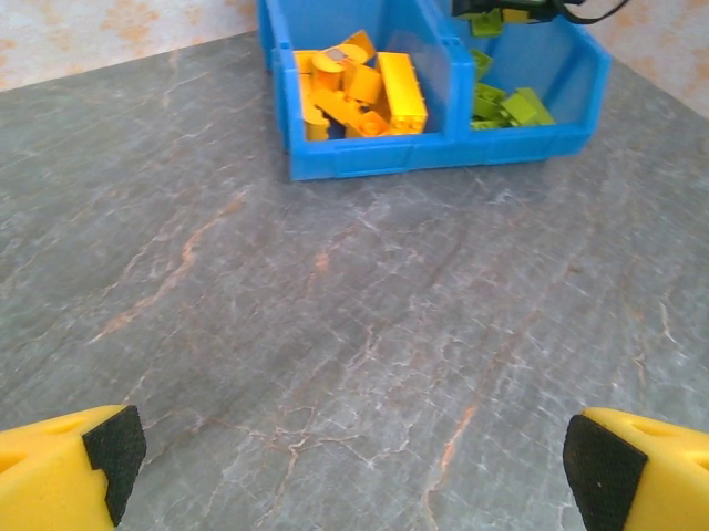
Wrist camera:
As the crow flies, the tabletop seen at (332, 310) to the spot at (174, 233) is 153 millimeters.
As the crow flies, the spot at (441, 22) to the spot at (204, 166) is 261 millimeters.
As the crow flies, the spot at (371, 340) to the spot at (394, 247) is 94 millimeters.
As the crow flies, the spot at (295, 252) to the spot at (490, 419) is 205 millimeters.
From the viewpoint of this photo, the tabletop seen at (332, 310) is 354 millimeters away.
In camera coordinates, the spot at (441, 22) has a depth of 401 millimeters.
